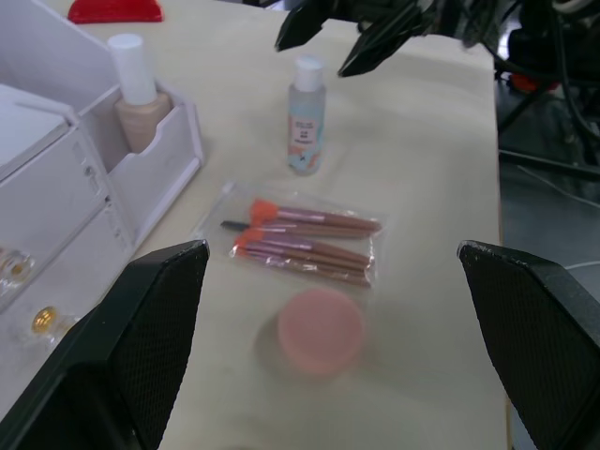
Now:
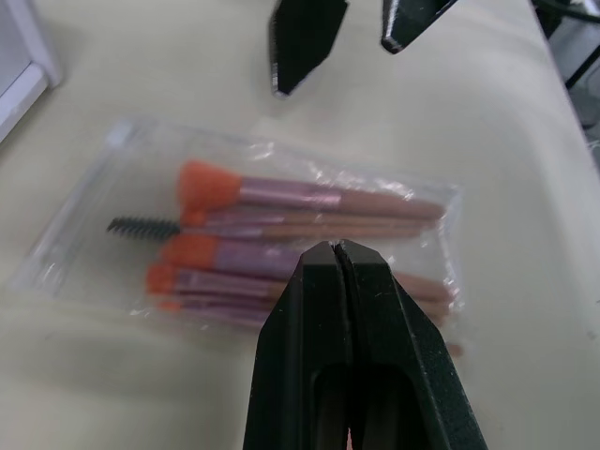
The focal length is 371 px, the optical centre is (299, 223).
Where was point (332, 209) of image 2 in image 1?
[320, 222]
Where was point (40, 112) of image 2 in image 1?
[194, 176]
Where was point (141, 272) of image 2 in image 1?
[232, 242]
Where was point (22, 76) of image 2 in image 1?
[192, 162]
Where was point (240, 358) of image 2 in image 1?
[268, 275]
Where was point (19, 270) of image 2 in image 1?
[187, 238]
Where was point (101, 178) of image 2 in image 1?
[219, 205]
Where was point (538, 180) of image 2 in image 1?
[450, 214]
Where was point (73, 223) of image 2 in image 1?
[207, 222]
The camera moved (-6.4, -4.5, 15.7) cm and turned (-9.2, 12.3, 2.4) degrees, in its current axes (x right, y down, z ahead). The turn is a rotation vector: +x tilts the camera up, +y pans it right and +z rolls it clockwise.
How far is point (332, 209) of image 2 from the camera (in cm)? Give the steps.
Same point in image 1: (320, 222)
Lens distortion: small
With the camera's turn undone = (320, 222) rotated by (9.2, -12.3, -2.4) degrees = (238, 162)
Parallax in x = 238 − 332 = -94 px
Pixels from centre = 238 − 299 = -61 px
Depth = (focal length × move right − pixels from centre × move ahead) ÷ parallax = (371 × (-6.4) − (-61) × 15.7) ÷ (-94) = (-2374.4 − (-957.7)) ÷ (-94) = -1416.7 ÷ (-94) = 15.1 cm
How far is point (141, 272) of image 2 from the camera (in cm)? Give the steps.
Same point in image 1: (232, 242)
Lens distortion: small
With the camera's turn undone = (232, 242) rotated by (9.2, -12.3, -2.4) degrees = (144, 186)
Parallax in y = 186 − 272 = -86 px
Pixels from centre = 186 − 223 = -37 px
Depth = (focal length × move down − pixels from centre × move ahead) ÷ parallax = (371 × (-4.5) − (-37) × 15.7) ÷ (-86) = (-1669.5 − (-580.9)) ÷ (-86) = -1088.6 ÷ (-86) = 12.7 cm
